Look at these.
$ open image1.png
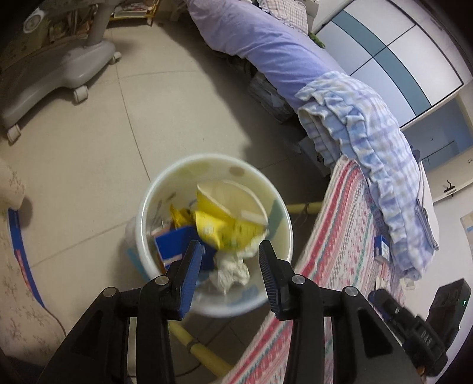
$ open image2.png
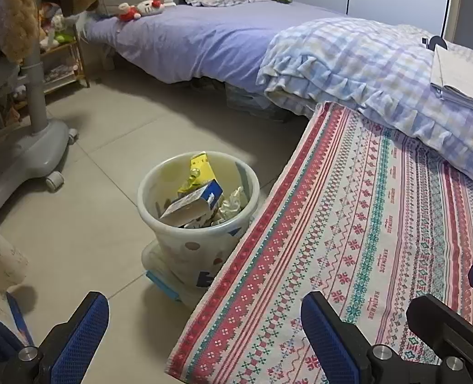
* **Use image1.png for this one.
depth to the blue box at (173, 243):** 21.9 centimeters
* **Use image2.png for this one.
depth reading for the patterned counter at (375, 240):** 36.8 centimeters
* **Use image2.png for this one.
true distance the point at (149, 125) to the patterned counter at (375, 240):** 103.5 centimeters
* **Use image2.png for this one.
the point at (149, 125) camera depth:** 115.0 centimeters
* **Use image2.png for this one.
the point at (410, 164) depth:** 50.9 centimeters
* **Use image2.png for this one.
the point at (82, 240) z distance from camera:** 71.3 centimeters
